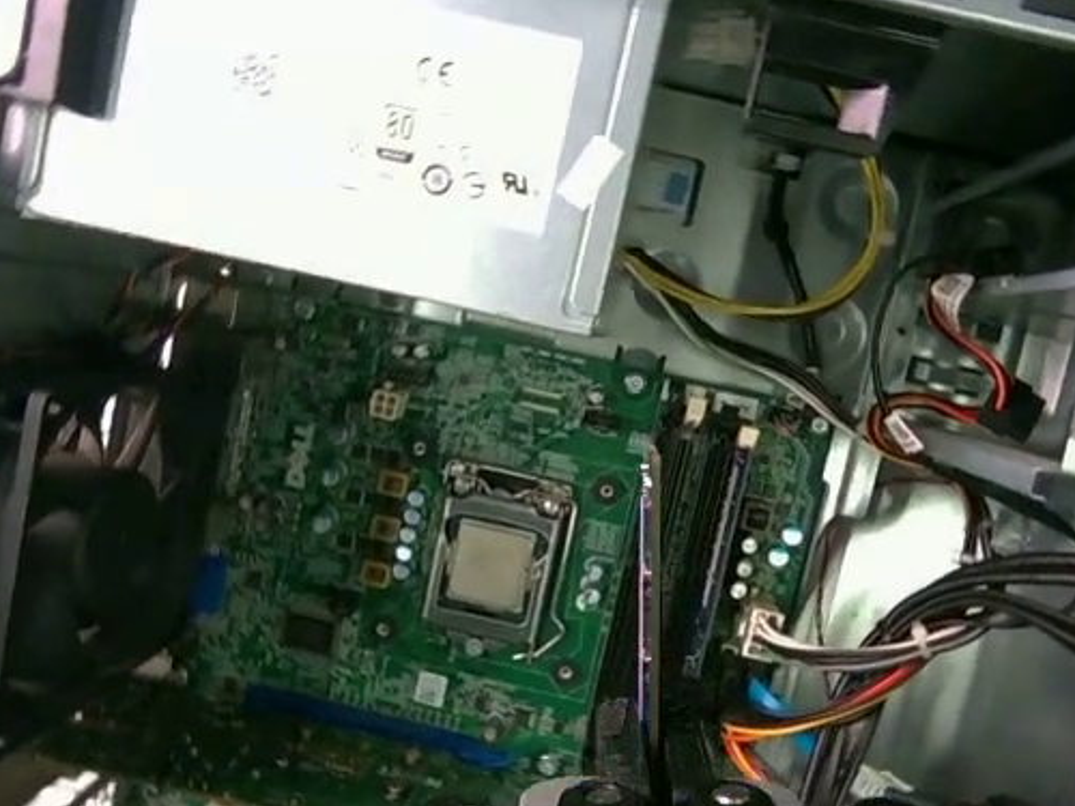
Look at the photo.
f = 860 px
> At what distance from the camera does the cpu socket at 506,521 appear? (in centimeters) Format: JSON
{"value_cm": 33.0}
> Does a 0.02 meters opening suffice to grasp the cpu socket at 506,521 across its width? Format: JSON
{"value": false}
